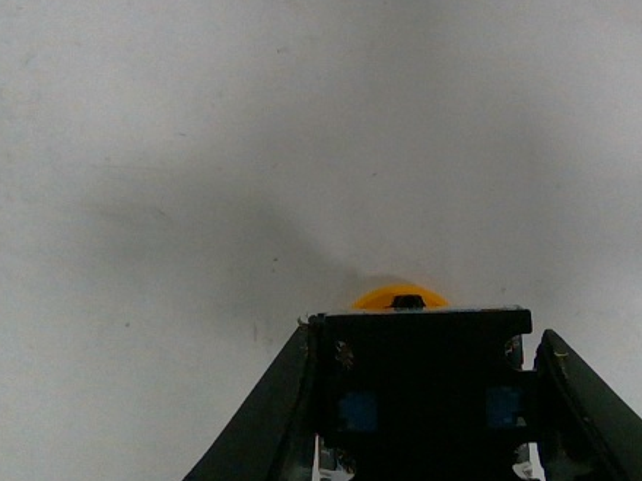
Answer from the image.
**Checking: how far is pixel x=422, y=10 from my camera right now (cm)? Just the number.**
17.5

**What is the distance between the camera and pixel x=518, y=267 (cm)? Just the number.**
16.7

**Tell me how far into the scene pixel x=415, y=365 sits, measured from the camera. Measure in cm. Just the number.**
9.0

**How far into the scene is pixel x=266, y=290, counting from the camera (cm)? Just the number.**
16.9

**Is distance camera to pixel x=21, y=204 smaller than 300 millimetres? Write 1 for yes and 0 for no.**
1

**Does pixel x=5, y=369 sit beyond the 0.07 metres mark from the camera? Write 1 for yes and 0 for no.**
1

